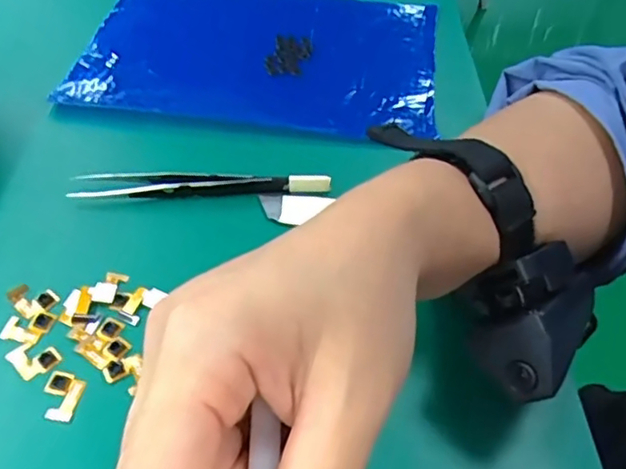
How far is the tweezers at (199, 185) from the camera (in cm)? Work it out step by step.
Edge pixels: (66, 193), (329, 192)
True span across the line of sight ≈ 13.5 cm
Apparent span = sqrt((329 - 66)^2 + (193 - 192)^2) = 263 px
Focal length ≈ 590 px
Depth = focal length * true span / apparent span = 590 * 13.5 / 263 = 30.3 cm
